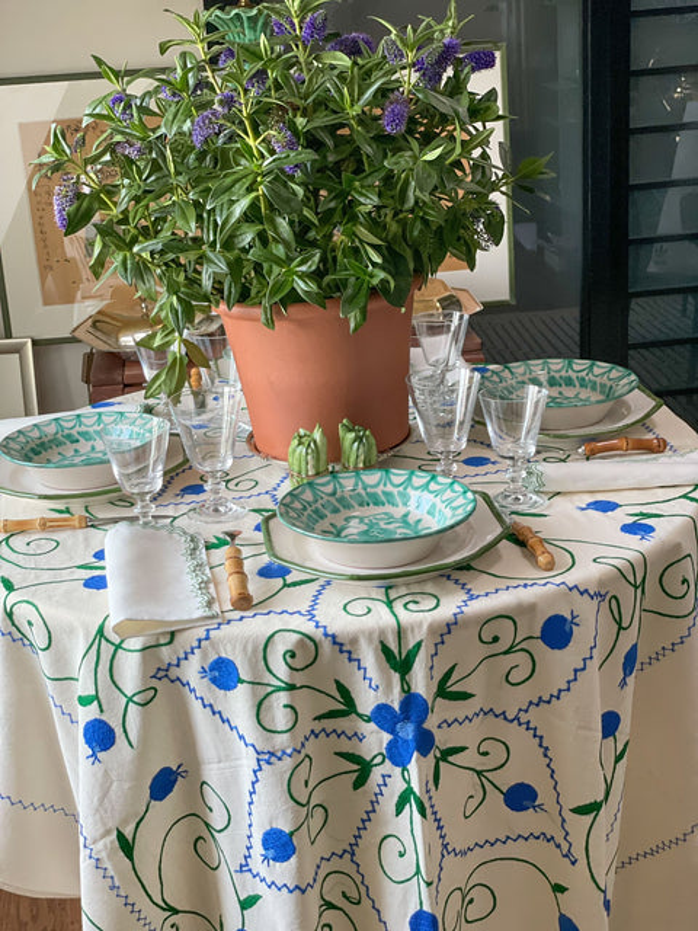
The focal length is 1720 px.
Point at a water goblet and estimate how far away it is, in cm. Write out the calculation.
Location: (210, 442)
Endpoints: (204, 386), (218, 520)
Apparent span = √((218 - 204)² + (520 - 386)²) = 135 px
True span ≈ 15.8 cm
Depth = focal length × true span / apparent span = 1720 × 15.8 / 135 = 201.3 cm
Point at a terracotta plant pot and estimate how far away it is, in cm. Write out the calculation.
Location: (322, 373)
Endpoints: (237, 367), (404, 378)
Apparent span = √((404 - 237)² + (378 - 367)²) = 167 px
True span ≈ 20.9 cm
Depth = focal length × true span / apparent span = 1720 × 20.9 / 167 = 215.3 cm
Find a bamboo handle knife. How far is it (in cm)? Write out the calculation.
Location: (624, 445)
Endpoints: (580, 450), (665, 442)
Apparent span = √((665 - 580)² + (450 - 442)²) = 85 px
True span ≈ 10.6 cm
Depth = focal length × true span / apparent span = 1720 × 10.6 / 85 = 214.5 cm
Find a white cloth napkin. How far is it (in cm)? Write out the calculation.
Location: (157, 579)
Endpoints: (111, 530), (198, 623)
Apparent span = √((198 - 111)² + (623 - 530)²) = 127 px
True span ≈ 13.7 cm
Depth = focal length × true span / apparent span = 1720 × 13.7 / 127 = 185.5 cm
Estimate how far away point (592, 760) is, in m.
1.85
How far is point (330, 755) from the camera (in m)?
1.80
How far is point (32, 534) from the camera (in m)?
2.02
